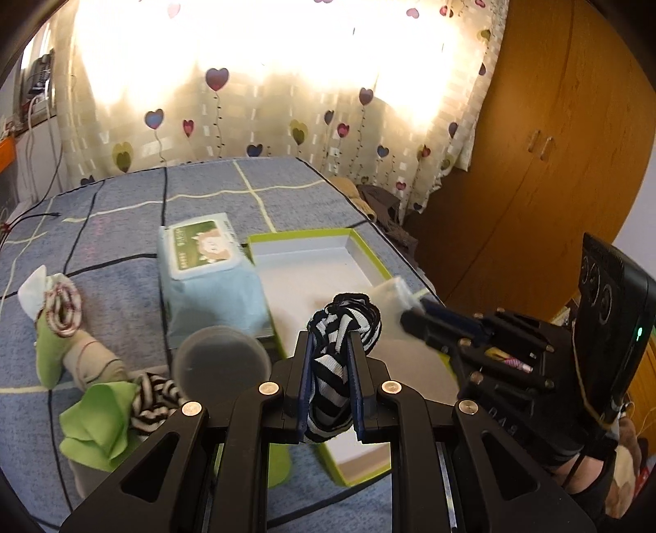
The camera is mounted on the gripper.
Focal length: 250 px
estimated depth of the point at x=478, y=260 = 88.0 cm.
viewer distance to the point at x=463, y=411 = 6.2 cm.
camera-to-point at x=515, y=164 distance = 64.6 cm.
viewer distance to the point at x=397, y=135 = 78.2 cm.
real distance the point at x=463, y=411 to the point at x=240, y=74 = 69.0 cm.
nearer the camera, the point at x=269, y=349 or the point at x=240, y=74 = The point at x=269, y=349.
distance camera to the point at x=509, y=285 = 77.8 cm.
